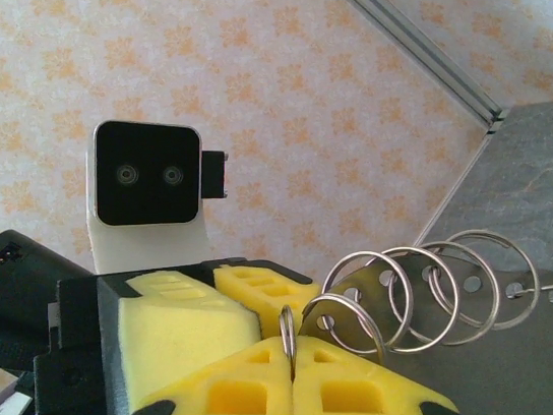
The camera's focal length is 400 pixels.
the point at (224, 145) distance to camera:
70 centimeters
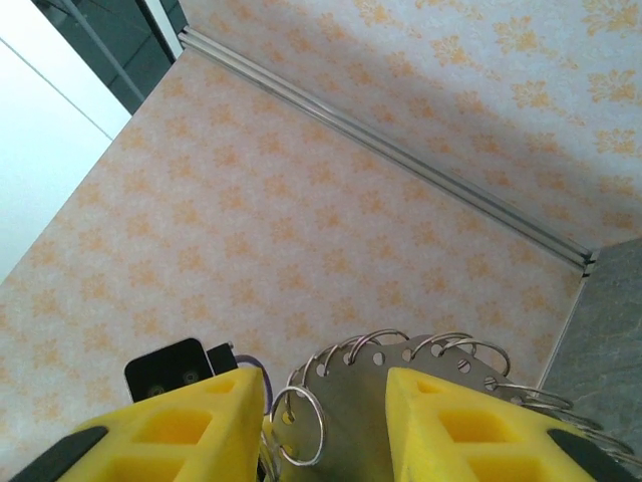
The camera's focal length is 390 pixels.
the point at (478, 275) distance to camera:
77 centimeters
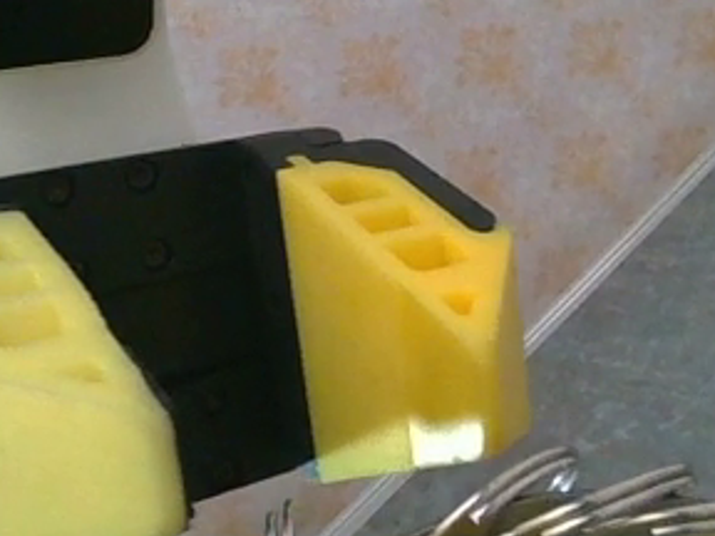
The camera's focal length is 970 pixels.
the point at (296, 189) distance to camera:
16 centimeters
